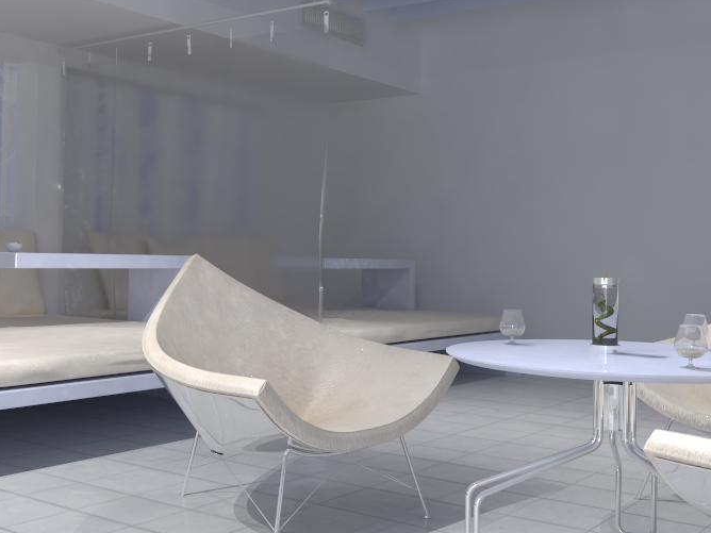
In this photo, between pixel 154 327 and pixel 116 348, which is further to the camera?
pixel 116 348

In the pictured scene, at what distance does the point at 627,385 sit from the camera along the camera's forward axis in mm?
2279

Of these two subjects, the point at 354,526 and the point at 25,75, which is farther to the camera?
the point at 25,75

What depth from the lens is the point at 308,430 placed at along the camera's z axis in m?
2.31

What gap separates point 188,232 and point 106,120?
0.93m

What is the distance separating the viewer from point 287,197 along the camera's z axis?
4.56m

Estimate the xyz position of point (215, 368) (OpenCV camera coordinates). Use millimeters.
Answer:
(-407, 297, 2743)

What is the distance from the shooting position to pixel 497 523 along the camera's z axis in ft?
9.03

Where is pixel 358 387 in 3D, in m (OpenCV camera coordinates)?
(0.01, 0.37, 2.90)

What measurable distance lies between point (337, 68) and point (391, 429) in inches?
160

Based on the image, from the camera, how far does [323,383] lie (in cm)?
295

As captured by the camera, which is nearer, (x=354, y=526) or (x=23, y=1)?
(x=354, y=526)

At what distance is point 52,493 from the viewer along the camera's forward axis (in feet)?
9.69

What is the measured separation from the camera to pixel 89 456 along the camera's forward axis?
11.4ft

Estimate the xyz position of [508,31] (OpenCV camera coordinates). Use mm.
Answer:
(1086, -1674, 6709)

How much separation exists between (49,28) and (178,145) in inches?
40.4

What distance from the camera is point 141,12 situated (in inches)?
189

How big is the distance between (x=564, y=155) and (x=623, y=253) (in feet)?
2.55

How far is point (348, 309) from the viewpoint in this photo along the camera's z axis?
21.3 feet

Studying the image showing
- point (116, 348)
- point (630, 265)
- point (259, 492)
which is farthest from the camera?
point (630, 265)

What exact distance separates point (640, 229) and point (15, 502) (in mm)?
4510

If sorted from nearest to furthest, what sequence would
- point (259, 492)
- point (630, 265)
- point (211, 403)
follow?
1. point (211, 403)
2. point (259, 492)
3. point (630, 265)

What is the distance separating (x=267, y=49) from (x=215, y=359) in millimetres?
2310
